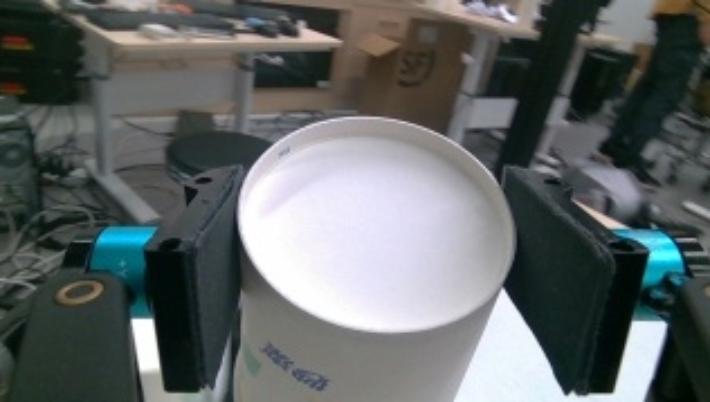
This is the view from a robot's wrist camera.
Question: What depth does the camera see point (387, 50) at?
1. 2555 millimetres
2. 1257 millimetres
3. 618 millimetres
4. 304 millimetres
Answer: 1

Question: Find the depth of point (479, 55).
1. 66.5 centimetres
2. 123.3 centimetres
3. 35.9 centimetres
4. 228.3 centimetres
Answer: 4

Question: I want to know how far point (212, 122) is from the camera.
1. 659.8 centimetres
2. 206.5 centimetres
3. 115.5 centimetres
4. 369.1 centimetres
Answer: 2

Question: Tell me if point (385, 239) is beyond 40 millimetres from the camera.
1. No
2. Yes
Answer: 2

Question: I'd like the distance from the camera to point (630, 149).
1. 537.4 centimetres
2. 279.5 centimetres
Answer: 2

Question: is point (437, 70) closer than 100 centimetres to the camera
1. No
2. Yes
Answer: 1

